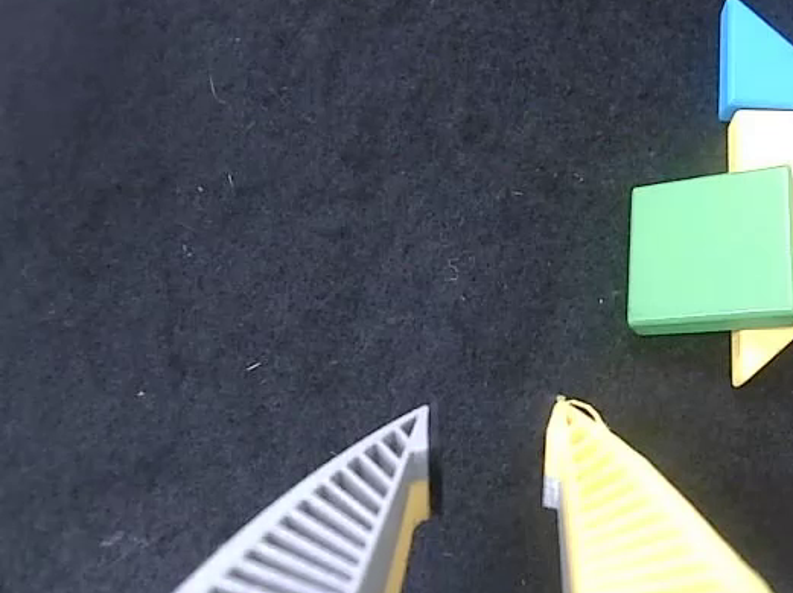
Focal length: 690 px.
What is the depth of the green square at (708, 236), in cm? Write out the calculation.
Real size ≈ 3.4 cm
Endpoints: (704, 178), (715, 330)
Apparent size = √((715 - 704)² + (330 - 178)²) = 152 px
Depth = focal length × real size / apparent size = 690 × 3.4 / 152 = 15.4 cm
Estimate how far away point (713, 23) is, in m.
0.185
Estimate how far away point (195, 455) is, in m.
0.157
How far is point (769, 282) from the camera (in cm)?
14.2
